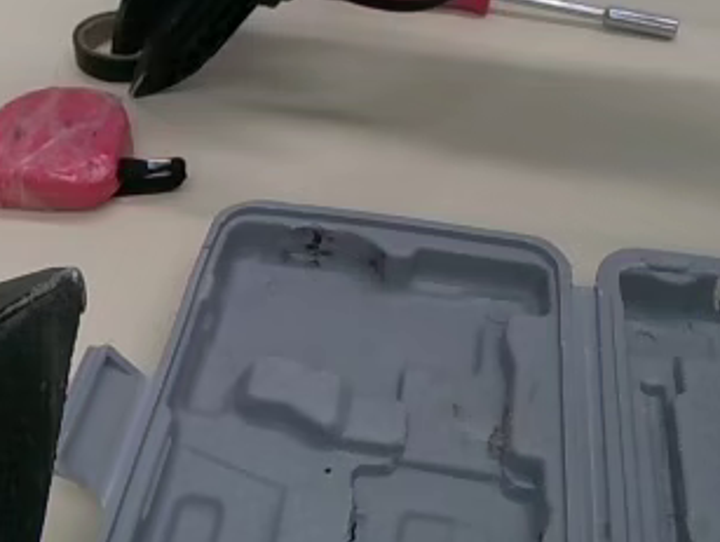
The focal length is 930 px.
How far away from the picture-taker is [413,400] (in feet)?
0.92

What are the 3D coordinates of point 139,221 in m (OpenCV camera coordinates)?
(-0.081, -0.018, 0.335)

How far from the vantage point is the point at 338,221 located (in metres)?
0.31

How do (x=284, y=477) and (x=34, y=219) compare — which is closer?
(x=284, y=477)

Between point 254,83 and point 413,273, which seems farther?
point 254,83

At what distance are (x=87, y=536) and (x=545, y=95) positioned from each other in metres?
0.26

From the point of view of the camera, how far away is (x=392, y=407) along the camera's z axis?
0.896 ft

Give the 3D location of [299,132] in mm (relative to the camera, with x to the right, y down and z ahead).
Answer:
(-25, -56, 372)

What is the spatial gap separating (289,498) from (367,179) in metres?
0.14

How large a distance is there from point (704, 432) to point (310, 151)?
0.18m

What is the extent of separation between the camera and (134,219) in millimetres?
336

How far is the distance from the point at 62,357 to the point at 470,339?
8.42 inches

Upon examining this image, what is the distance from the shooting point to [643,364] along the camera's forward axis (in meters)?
0.29

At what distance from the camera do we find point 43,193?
333 mm

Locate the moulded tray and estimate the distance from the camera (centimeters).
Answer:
[392,465], 26.5 centimeters

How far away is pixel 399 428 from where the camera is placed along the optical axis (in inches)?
10.57

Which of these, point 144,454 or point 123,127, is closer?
point 144,454

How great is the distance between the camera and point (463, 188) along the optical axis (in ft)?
1.16
